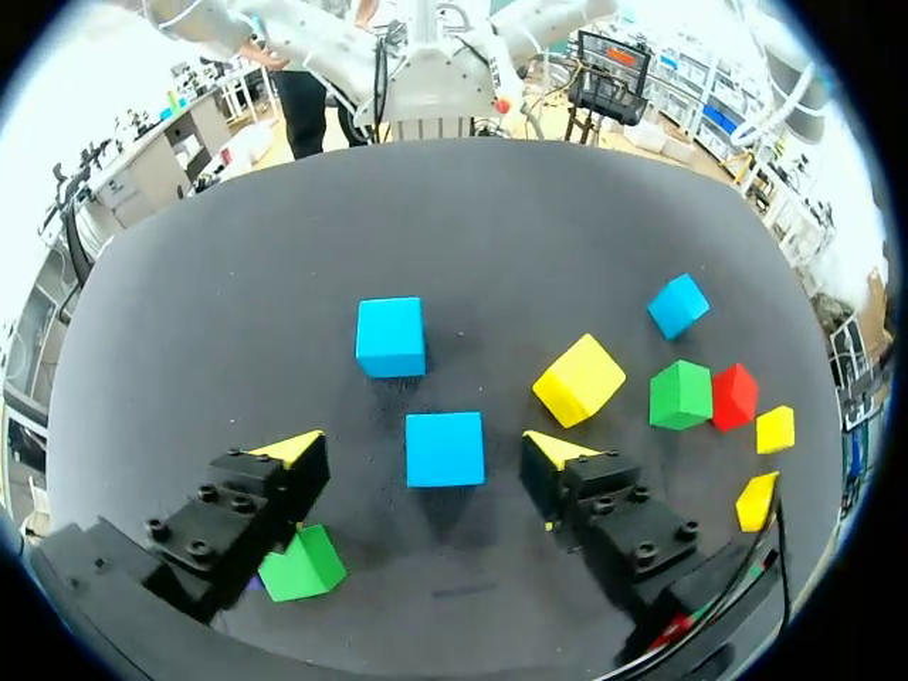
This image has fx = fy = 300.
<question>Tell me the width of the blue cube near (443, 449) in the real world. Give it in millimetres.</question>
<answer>Somewhere near 32 mm.</answer>
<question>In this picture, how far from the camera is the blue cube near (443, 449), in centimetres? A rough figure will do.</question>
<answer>About 11 cm.</answer>
